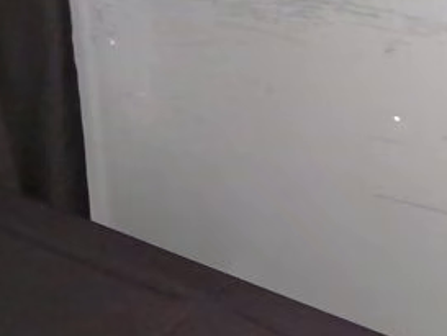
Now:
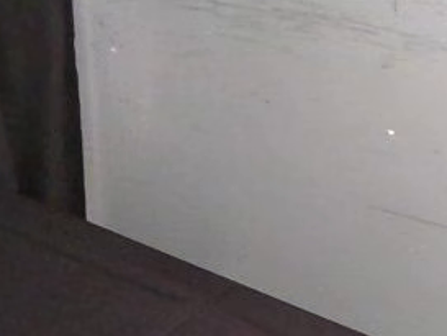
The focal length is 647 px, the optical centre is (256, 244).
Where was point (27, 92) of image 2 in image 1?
[26, 89]
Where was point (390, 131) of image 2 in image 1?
[396, 118]
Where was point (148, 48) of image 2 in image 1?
[147, 40]
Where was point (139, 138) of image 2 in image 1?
[141, 132]
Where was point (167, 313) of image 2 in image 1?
[166, 312]
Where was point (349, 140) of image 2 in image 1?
[354, 128]
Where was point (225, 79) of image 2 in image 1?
[225, 69]
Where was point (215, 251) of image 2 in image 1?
[221, 245]
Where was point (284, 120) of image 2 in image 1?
[286, 109]
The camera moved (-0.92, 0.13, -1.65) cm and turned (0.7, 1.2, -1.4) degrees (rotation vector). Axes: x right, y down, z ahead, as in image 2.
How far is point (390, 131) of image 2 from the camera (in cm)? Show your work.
Same point in image 1: (396, 118)
Lens distortion: small
Without the rotation = (396, 118) rotated by (-0.7, -1.2, 1.4) degrees = (384, 130)
Disparity in x = 384 - 390 = -6 px, too small to triangulate
Depth ~ 68.5 cm
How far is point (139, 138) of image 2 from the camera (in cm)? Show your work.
Same point in image 1: (141, 132)
Lens distortion: small
Without the rotation = (141, 132) rotated by (-0.7, -1.2, 1.4) degrees = (130, 137)
Disparity in x = 130 - 139 = -9 px, too small to triangulate
Depth ~ 89.5 cm
